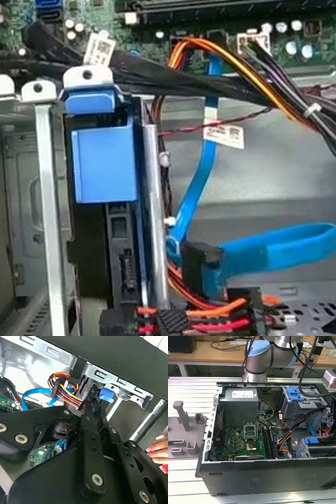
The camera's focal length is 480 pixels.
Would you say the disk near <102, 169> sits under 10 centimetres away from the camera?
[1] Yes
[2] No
2
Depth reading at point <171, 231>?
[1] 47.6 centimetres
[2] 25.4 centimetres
2
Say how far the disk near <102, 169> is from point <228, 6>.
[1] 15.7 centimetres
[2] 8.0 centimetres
1
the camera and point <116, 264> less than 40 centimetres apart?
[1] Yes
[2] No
1
